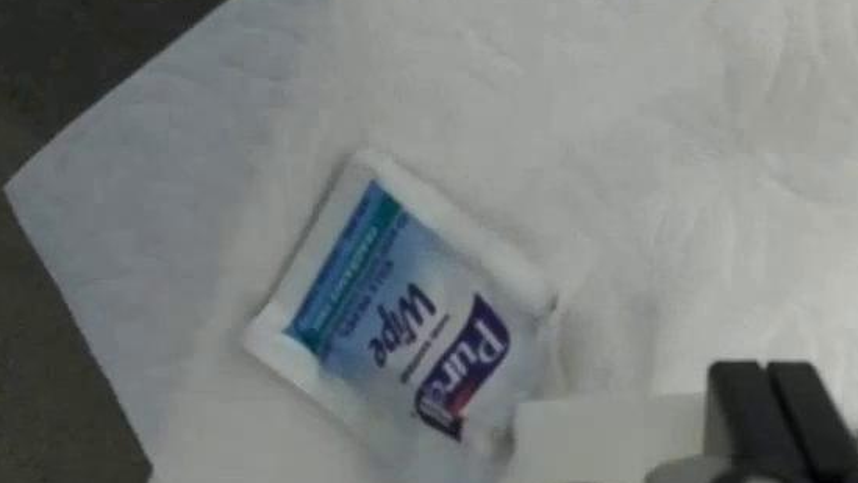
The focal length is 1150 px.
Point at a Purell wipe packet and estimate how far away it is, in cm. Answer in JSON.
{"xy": [394, 329], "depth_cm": 22.0}
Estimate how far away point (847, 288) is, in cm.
20.9
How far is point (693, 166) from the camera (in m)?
0.211
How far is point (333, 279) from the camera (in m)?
0.220
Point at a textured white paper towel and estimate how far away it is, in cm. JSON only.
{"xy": [624, 16], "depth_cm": 21.1}
